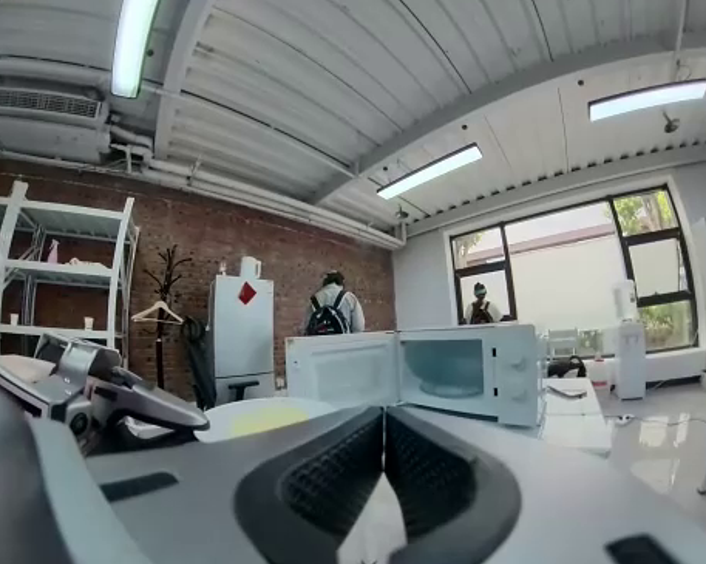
Prompt: distance from camera to point (252,343)? No need to be exact. Reply in plain English.
Response: Point (252,343) sits about 6ft away.

Prompt: distance from camera to point (441,226)? No need to be exact. Reply in plain English.
Response: Point (441,226) sits about 11ft away.

Prompt: distance from camera to point (495,217)? No need to be exact. Reply in plain English.
Response: Point (495,217) sits about 9ft away.

Prompt: distance from camera to point (407,289)? No need to be exact. Reply in plain English.
Response: Point (407,289) sits about 12ft away.

Prompt: distance from camera to point (223,136)? No need to be exact. Reply in plain English.
Response: Point (223,136) sits about 6ft away.

Prompt: distance from camera to point (458,286)? No need to be exact. Reply in plain English.
Response: Point (458,286) sits about 11ft away.

Prompt: Give me the depth of point (507,254). No need to be exact. Reply in plain English.
Response: 9ft or so.

